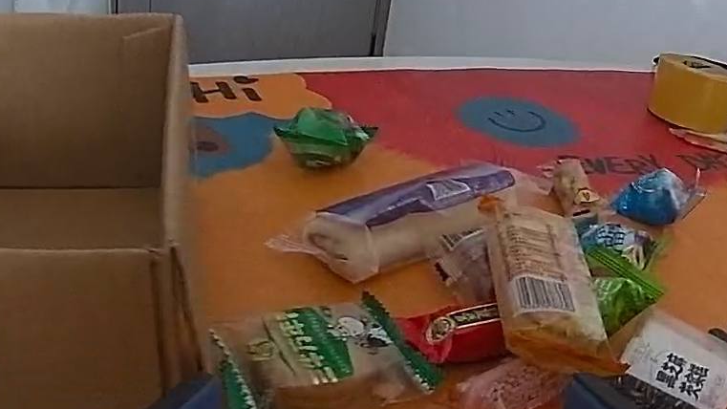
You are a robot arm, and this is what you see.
If a robot sorting these two by position mixed up its rule and ordered them left-to-right instead of right-to-left, which comes first, the black-and-white pack at 683,366 or the long orange biscuit pack at 545,294?
A. the long orange biscuit pack B. the black-and-white pack
=> A.
To back away from the black-and-white pack at 683,366, should the gripper move toward the right or left side of the image?
A. left B. right
=> A.
Subtracting the camera distance of the green candy at 325,139 from that of the green-edged cracker pack at 320,361, is the result negative or positive?
A. negative B. positive
=> A.
